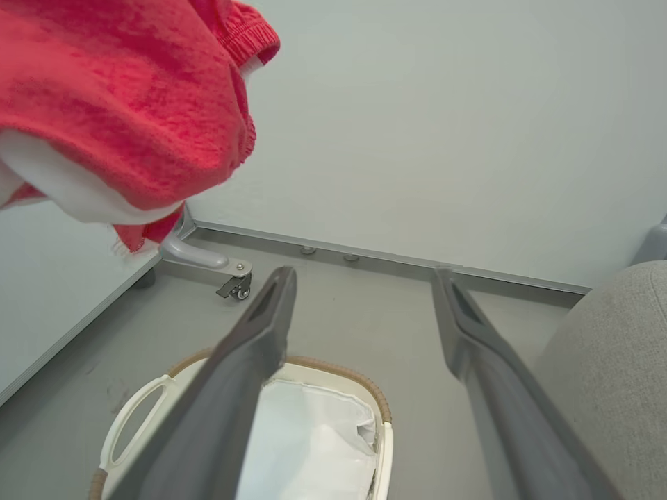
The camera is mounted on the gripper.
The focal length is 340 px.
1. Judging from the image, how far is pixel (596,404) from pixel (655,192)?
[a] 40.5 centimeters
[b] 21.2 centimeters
[a]
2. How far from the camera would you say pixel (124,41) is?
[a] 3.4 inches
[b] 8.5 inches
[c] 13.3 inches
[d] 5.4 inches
[d]
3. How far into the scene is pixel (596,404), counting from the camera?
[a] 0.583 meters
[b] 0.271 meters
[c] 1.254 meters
[b]
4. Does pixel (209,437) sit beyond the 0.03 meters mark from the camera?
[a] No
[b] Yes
[b]
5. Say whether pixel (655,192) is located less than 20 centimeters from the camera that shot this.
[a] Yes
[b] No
[b]
